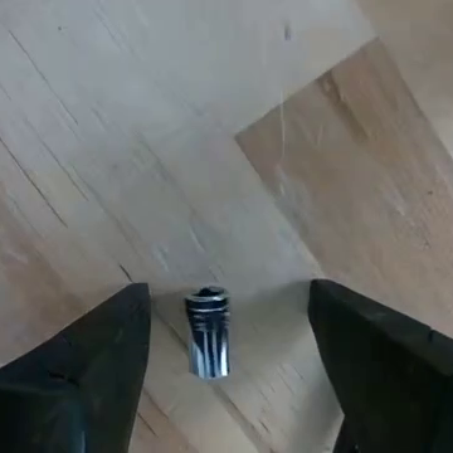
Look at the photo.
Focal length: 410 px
The lateral move that lines the hand up with the small metal socket near [206, 302] is 0.8 centimetres left.
